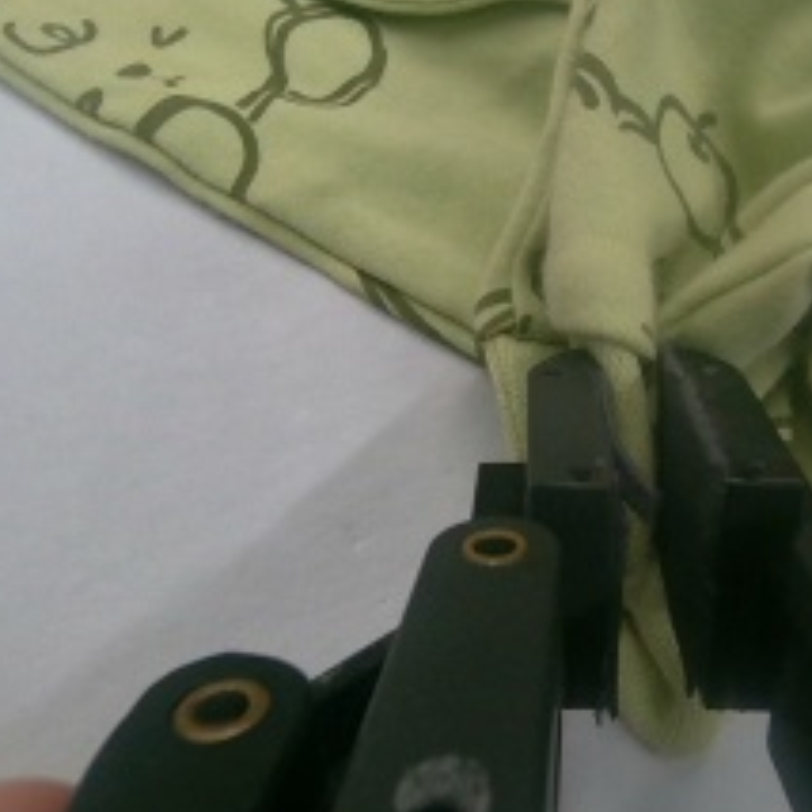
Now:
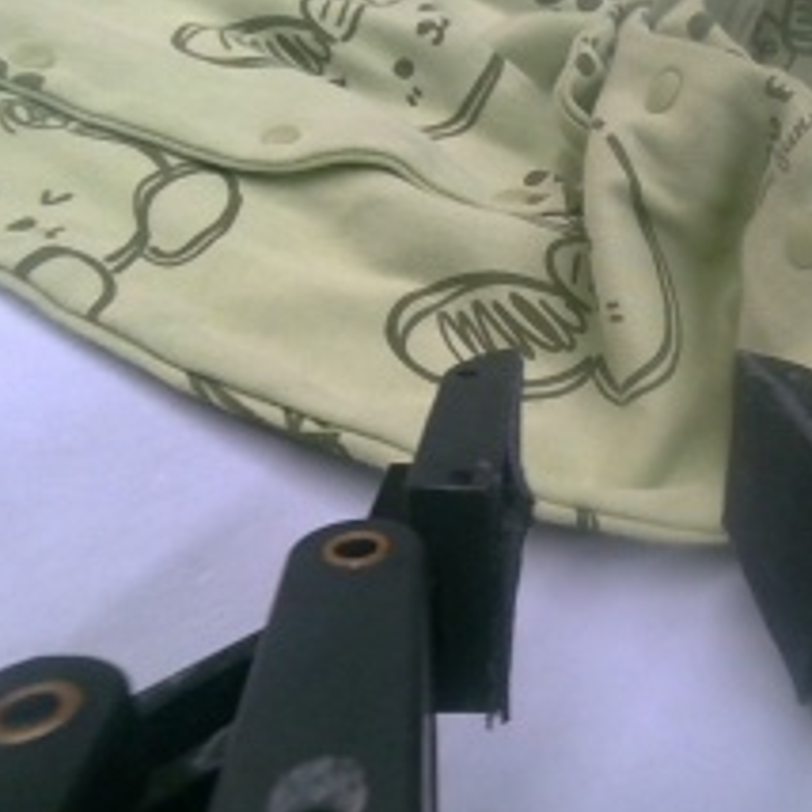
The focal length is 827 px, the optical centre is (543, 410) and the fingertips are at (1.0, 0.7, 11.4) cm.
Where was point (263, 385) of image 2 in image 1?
[448, 299]
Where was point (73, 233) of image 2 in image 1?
[198, 81]
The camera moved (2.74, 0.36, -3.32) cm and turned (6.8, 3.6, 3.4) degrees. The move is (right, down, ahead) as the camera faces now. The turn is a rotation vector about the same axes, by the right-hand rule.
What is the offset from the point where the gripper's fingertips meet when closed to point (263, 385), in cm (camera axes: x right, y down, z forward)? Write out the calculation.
In image 1: (448, 299)
Lens distortion: small
Corrected for the turn = (448, 299) rotated by (-6.8, -3.6, -3.4) degrees = (392, 405)
Disparity in x = 392 − 263 = 129 px
Pixels from centre = 392 − 543 = -151 px
Depth = (focal length × move right − pixels from centre × move ahead) ÷ disparity = (827 × 2.74 − (-151) × (-3.32)) ÷ 129 = (2265.98 − 501.32) ÷ 129 = 1764.66 ÷ 129 = 13.7 cm
Right of the camera = (x − centre x) × depth ÷ focal length = (263 − 543) × 13.7 ÷ 827 = -4.6 cm
Down from the camera = (y − centre y) × depth ÷ focal length = (385 − 410) × 13.7 ÷ 827 = -0.4 cm
From the fingertips = (right, down, depth) − fingertips = (-4.6, -0.4, 13.7) − (1.0, 0.7, 11.4) = (-5.6, -1.1, 2.3) cm
If I closed now, would that point be between the fingertips? no
